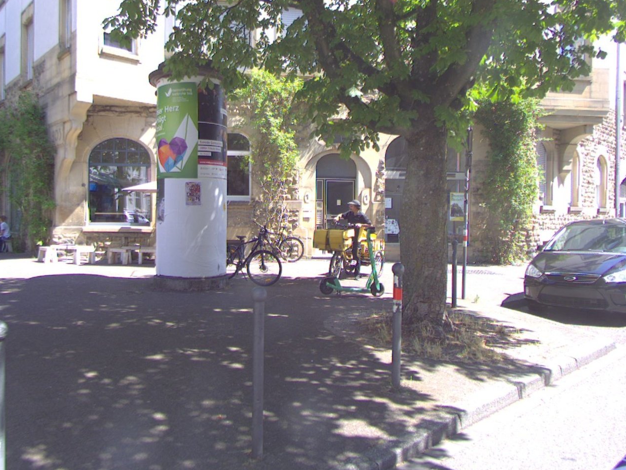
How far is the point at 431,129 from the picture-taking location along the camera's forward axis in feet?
19.5

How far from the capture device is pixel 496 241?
51.8ft

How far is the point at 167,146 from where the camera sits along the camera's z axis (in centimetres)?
861

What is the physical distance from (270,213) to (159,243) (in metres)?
5.70

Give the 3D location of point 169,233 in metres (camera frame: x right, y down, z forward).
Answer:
(-2.61, -0.02, 8.68)

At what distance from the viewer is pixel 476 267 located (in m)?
13.6

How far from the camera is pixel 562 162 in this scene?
17.9 meters

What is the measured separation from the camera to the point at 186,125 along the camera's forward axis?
8.53 metres

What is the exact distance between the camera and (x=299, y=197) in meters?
14.6

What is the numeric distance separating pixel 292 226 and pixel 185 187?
6213 mm

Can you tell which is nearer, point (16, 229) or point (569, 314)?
point (569, 314)

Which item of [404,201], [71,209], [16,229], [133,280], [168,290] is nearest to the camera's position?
[404,201]

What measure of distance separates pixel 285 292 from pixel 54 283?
4.31 meters

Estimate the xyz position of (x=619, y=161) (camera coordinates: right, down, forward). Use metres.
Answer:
(12.57, -2.99, 22.38)

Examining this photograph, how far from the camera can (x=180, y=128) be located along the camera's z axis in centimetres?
853

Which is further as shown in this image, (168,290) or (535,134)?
(535,134)

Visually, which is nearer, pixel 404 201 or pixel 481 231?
pixel 404 201

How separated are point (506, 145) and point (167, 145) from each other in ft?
36.5

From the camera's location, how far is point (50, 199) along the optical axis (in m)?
12.8

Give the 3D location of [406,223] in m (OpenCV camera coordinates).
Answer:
(1.12, -0.14, 6.23)

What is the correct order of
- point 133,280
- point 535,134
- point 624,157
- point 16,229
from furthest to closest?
1. point 624,157
2. point 535,134
3. point 16,229
4. point 133,280

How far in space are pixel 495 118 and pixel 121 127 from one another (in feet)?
36.4

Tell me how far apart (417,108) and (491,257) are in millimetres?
11027
